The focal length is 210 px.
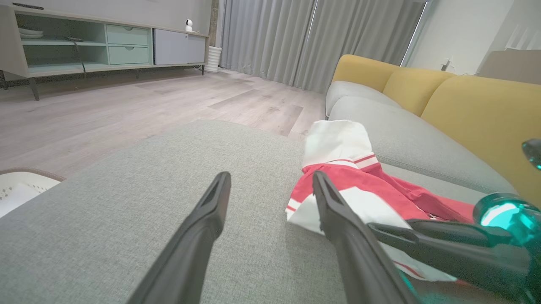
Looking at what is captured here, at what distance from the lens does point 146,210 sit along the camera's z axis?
223 millimetres

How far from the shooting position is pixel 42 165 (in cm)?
74.5

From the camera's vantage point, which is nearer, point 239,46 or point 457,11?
point 457,11

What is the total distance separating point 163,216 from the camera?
0.723 ft

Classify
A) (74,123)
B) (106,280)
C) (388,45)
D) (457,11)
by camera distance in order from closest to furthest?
(106,280) → (74,123) → (457,11) → (388,45)

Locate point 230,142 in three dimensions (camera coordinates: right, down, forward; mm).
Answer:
(-76, -35, 395)

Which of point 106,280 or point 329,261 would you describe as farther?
point 329,261

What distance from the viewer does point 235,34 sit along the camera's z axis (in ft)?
11.67

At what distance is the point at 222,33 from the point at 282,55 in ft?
3.75

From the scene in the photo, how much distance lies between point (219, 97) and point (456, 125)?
6.065ft

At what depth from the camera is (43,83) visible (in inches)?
55.99

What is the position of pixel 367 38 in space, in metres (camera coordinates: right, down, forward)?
(1.501, -1.912, 3.150)

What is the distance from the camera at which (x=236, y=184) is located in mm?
283

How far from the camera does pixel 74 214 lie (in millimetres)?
206

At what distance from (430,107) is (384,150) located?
1095mm

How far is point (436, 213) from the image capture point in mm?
270

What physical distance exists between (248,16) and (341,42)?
1.59 m

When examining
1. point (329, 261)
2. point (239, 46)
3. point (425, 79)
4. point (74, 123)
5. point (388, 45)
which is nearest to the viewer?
point (329, 261)

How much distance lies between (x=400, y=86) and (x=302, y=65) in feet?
6.23

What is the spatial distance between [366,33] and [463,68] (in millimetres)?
1899

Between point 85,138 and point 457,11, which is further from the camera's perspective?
point 457,11

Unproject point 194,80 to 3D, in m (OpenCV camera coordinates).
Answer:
(-0.910, -0.966, 2.443)

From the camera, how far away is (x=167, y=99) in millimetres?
1656
